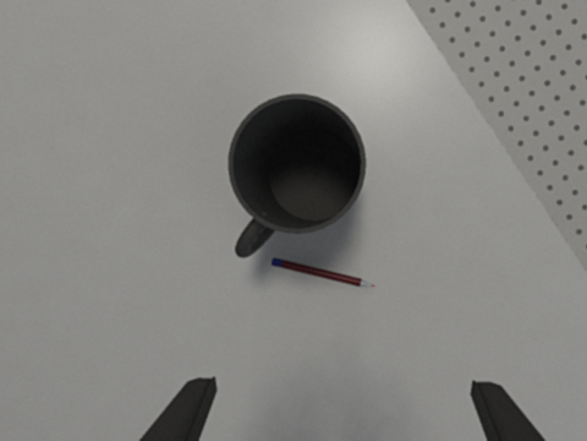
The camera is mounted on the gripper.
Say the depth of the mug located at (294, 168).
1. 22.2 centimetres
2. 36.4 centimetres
2
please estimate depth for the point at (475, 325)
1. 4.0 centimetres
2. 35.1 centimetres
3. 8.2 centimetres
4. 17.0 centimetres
2
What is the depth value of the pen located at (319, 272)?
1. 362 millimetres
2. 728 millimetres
1
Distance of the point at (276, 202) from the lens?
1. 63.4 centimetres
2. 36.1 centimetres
2
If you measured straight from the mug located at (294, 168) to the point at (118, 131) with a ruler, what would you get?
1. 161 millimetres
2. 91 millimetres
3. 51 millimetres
1
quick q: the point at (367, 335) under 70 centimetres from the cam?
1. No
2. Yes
2
